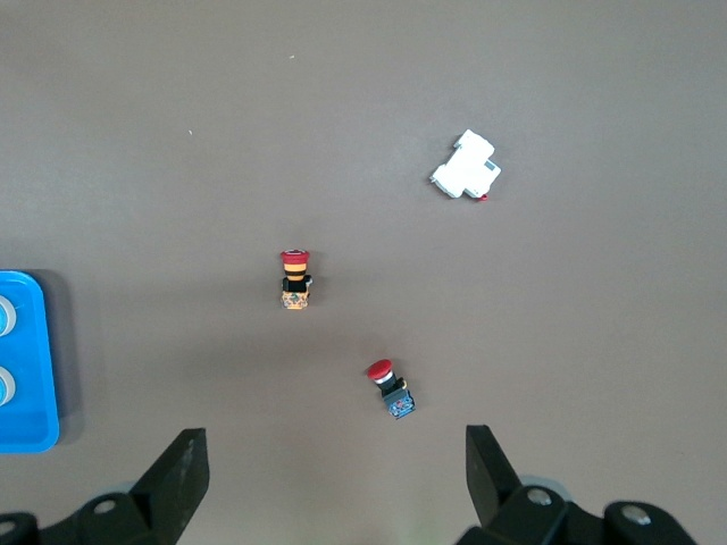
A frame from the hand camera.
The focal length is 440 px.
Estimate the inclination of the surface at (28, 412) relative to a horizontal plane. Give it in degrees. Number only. 1
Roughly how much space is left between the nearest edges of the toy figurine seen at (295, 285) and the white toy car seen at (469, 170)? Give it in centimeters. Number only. 18.5
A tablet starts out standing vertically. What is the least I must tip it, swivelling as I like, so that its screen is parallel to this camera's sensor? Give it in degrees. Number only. 81
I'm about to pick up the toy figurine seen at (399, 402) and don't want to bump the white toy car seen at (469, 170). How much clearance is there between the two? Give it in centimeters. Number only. 23.8
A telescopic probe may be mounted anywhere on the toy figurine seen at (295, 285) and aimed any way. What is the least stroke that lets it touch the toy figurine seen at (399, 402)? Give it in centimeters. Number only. 12.5
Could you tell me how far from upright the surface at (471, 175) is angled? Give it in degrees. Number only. 90
